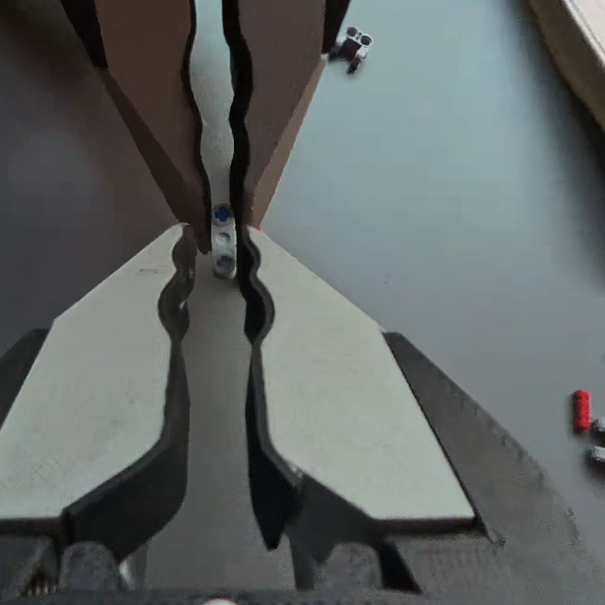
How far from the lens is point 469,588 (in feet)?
0.206

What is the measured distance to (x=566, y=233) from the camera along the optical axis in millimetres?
255

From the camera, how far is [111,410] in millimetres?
75

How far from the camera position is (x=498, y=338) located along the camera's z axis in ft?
0.755

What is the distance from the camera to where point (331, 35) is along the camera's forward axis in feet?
0.457

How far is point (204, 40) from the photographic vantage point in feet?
0.764

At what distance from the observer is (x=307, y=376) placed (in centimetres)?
8.8

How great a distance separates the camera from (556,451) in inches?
8.78

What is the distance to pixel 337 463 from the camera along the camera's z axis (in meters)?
0.074
